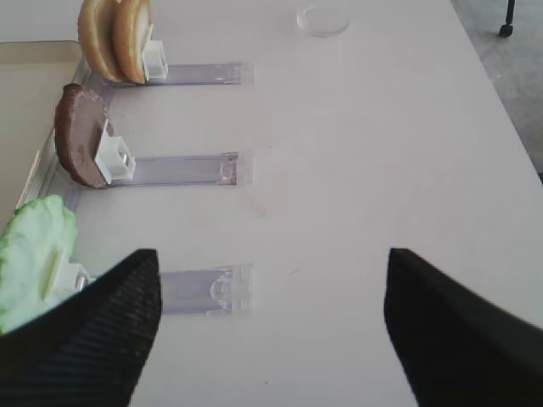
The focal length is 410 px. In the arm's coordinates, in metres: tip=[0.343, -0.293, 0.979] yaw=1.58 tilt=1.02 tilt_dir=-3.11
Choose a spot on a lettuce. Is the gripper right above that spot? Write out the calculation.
Lettuce: at (30, 259)
Where the gripper would land: (282, 405)
Offset right in the image ≈ -0.161 m
Offset up in the image ≈ 0.073 m
Image right, in the arm's axes = (cos(yaw), sin(yaw)) = (cos(1.58), sin(1.58)) = (-0.009, 1.000)
Image up, in the arm's axes = (-sin(yaw), cos(yaw)) = (-1.000, -0.009)
Move = offset right × image right + offset up × image up = -0.161 × (-0.009, 1.000) + 0.073 × (-1.000, -0.009) = (-0.072, -0.162) m
Goal = tip + move = (0.343, -0.293) + (-0.072, -0.162) = (0.271, -0.455) m
Distance to move = √((-0.072)² + (-0.162)²) = 0.177 m
Lined up (within 0.02 m)? 0.177 ≥ 0.02, so no
